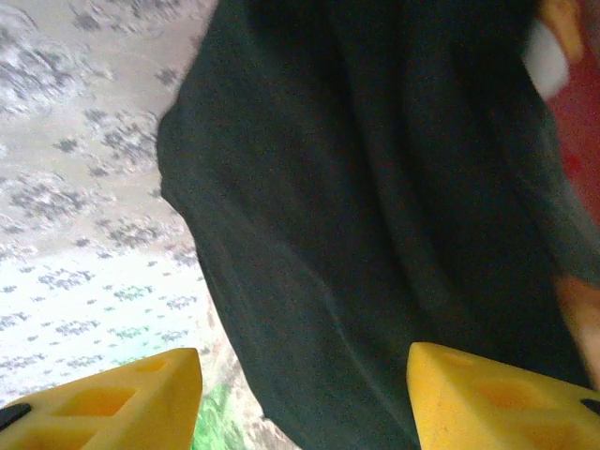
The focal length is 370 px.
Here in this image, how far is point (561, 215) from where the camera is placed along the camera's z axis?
0.088 metres

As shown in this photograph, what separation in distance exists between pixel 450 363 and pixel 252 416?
42.1cm

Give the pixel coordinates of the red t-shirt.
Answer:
[581,122]

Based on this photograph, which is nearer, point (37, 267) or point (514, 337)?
point (514, 337)

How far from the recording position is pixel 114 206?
32.0 cm

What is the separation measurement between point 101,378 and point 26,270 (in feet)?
1.104

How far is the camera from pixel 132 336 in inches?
21.00

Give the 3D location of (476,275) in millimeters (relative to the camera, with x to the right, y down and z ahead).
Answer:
(44, 12, 91)

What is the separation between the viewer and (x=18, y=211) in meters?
0.281

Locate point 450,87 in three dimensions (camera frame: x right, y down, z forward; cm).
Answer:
(3.5, -3.2, 8.4)

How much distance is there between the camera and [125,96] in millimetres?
246

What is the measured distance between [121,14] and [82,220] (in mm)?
183

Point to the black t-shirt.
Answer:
[375,187]

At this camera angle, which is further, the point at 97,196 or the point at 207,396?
the point at 207,396

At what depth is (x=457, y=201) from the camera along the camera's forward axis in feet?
0.297

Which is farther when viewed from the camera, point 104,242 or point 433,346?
point 104,242

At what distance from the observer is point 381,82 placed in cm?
8.9

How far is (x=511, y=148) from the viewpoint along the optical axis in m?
0.090
